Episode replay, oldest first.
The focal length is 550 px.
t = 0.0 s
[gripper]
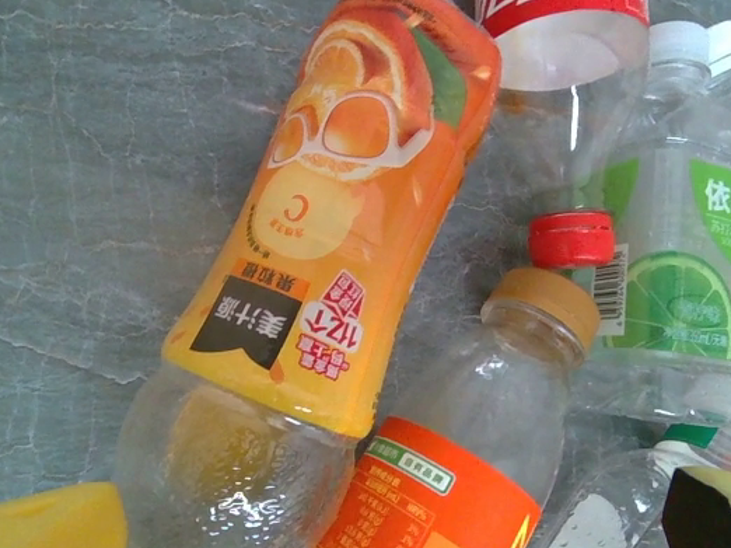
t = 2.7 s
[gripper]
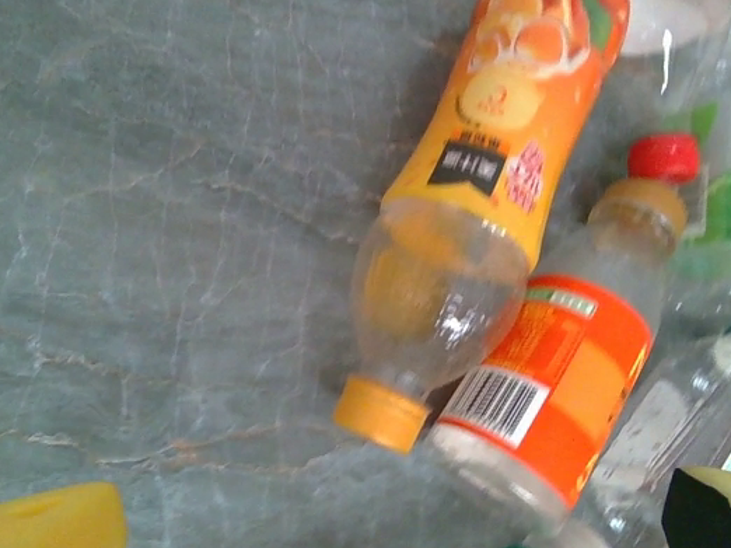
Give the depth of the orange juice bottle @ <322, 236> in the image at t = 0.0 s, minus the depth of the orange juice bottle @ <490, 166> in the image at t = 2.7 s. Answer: -1.8 inches
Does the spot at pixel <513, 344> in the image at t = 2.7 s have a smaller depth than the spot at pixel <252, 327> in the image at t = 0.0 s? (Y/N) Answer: N
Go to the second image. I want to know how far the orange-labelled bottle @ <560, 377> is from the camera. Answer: 7.5 inches
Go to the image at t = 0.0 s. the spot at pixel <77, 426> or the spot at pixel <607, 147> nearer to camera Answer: the spot at pixel <77, 426>
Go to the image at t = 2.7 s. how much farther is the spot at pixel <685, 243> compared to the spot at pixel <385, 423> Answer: 3.0 inches
